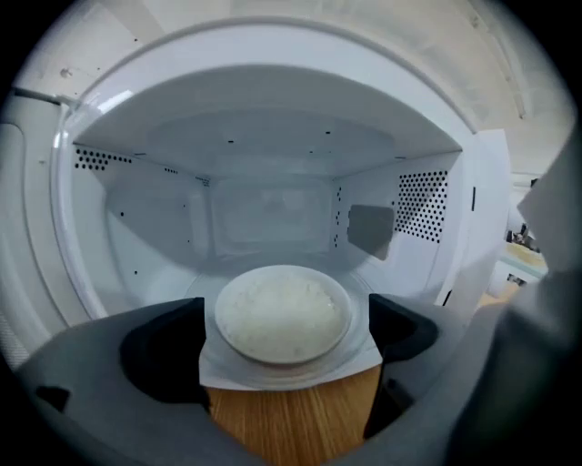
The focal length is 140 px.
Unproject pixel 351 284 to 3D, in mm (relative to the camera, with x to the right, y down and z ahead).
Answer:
(95, 78, 198)

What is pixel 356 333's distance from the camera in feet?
0.398

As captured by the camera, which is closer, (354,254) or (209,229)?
(354,254)

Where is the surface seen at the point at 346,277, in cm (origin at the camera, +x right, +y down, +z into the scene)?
(9.5, 7.2, 21.9)

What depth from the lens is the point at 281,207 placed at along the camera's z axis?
11.28 inches

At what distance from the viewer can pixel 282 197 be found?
11.12 inches

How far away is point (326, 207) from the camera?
305mm

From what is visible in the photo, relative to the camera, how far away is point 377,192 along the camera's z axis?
6.56 inches

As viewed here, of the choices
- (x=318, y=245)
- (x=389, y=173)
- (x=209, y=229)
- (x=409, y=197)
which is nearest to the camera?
(x=409, y=197)

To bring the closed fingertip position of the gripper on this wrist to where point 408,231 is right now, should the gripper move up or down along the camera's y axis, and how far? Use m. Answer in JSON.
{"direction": "up", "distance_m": 0.057}

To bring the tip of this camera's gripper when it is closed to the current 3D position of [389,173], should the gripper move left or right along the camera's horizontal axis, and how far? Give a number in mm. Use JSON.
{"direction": "right", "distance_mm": 114}

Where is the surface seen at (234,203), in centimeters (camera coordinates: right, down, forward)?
(-11.8, -6.5, 27.0)

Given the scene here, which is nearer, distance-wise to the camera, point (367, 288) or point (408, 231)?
point (408, 231)

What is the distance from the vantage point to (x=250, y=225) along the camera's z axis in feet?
0.937

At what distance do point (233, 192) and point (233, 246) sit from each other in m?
0.116

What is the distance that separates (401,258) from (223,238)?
0.313 metres

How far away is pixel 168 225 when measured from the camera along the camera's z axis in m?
0.167

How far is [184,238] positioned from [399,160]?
32.9 cm

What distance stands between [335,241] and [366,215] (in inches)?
4.45

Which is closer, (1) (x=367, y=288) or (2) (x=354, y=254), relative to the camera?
(1) (x=367, y=288)

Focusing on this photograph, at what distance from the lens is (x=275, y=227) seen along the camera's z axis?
0.968ft

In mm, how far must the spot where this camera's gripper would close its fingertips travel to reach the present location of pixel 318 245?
222

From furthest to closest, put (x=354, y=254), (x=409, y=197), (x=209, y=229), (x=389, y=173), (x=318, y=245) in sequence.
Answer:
(x=318, y=245), (x=209, y=229), (x=354, y=254), (x=389, y=173), (x=409, y=197)

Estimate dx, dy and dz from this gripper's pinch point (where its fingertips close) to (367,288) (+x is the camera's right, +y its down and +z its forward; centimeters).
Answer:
(10.8, 2.7, 7.3)

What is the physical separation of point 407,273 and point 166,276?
304 millimetres

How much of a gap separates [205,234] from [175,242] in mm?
80

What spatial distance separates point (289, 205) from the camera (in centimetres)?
28.8
